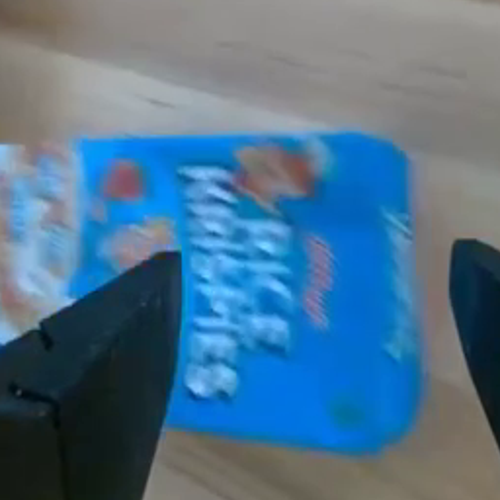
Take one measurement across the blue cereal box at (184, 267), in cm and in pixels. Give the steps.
True span ≈ 7.3 cm
Endpoints: (182, 138), (187, 429)
Span in pixels = √((187 − 182)² + (429 − 138)²) = 291 px
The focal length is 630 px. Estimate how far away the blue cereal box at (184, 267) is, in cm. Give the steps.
Depth = focal length × true span ÷ span in pixels = 630 × 7.3 ÷ 291 = 15.8 cm
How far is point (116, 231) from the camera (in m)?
0.166
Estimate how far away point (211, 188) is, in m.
0.158
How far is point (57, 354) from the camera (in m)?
0.066
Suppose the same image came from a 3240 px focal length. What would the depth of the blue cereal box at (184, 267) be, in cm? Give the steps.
Depth = focal length × true span ÷ span in pixels = 3240 × 7.3 ÷ 291 = 81.3 cm
